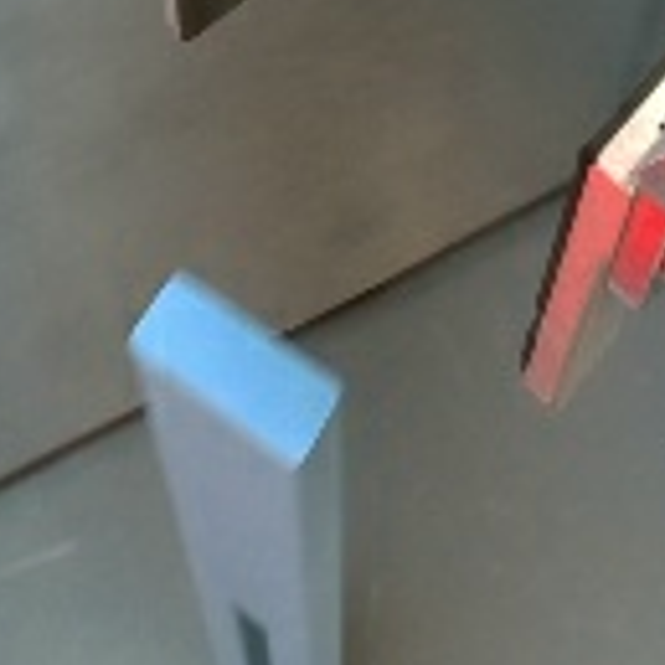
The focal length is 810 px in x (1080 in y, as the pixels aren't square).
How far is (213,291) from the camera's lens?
1.049 feet

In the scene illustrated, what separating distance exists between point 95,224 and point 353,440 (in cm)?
11.7

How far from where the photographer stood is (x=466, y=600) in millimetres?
287

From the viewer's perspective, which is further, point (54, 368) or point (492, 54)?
point (492, 54)

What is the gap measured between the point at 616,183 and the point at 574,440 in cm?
22.0

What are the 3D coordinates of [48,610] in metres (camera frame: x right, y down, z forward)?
(-0.101, 0.075, 0.287)

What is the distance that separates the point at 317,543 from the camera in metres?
0.167

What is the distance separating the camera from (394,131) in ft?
1.104

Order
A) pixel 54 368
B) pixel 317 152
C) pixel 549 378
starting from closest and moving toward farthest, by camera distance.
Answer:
pixel 549 378 → pixel 54 368 → pixel 317 152

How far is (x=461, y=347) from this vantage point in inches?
13.24

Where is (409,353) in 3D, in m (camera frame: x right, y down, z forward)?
(0.032, 0.006, 0.336)

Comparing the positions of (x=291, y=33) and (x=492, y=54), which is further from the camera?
(x=492, y=54)

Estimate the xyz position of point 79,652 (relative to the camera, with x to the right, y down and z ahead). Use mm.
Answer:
(-88, 84, 280)

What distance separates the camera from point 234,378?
150 mm

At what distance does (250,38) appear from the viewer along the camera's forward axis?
1.025 feet

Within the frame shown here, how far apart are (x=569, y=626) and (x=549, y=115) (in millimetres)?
168

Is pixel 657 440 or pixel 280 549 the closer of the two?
pixel 280 549

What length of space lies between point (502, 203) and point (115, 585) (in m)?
0.201

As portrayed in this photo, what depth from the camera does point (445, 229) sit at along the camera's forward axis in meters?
0.350

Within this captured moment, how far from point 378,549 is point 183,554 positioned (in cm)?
7.2

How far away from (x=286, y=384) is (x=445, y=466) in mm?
173

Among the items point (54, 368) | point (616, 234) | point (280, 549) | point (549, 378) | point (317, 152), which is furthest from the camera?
point (317, 152)

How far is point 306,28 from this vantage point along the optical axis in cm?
31.9
